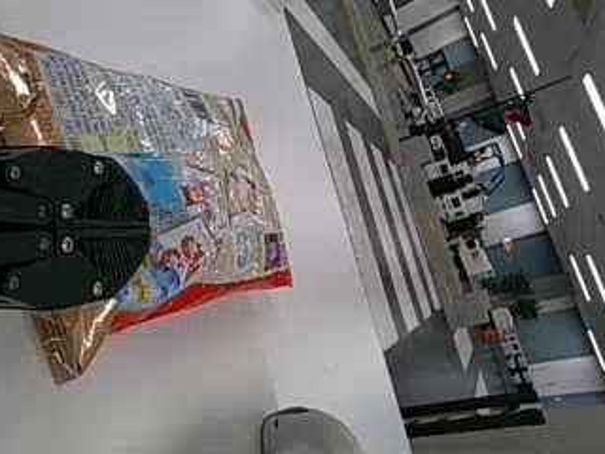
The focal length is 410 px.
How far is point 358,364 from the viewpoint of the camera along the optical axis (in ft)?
1.702

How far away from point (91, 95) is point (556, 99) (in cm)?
865.9

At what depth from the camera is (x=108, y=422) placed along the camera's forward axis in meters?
0.201

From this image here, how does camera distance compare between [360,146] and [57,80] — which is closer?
[57,80]

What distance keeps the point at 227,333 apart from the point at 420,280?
523.7 centimetres

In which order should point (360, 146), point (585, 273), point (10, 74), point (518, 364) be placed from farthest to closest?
1. point (518, 364)
2. point (585, 273)
3. point (360, 146)
4. point (10, 74)

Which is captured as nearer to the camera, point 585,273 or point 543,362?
point 585,273

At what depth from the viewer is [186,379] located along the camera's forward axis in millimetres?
255

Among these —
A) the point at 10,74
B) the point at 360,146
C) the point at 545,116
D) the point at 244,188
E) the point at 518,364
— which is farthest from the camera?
the point at 518,364

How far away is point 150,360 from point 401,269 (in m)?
4.456

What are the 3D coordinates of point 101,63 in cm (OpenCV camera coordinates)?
(-14.3, -11.6, 28.1)

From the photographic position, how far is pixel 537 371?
13.380m

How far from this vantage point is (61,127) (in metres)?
0.201

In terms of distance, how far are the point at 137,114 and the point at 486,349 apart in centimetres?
1128.3

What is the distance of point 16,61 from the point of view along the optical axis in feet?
0.641

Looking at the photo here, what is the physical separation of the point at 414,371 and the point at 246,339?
3.734 metres

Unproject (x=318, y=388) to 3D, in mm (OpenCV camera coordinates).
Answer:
(15, 159, 406)

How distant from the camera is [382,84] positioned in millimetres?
7092

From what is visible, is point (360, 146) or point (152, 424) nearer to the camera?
point (152, 424)

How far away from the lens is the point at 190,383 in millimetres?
257

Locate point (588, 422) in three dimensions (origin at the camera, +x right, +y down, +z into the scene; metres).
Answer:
(1.489, 1.023, 2.231)

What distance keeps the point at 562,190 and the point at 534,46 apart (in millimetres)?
3445

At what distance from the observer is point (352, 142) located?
433.1 cm
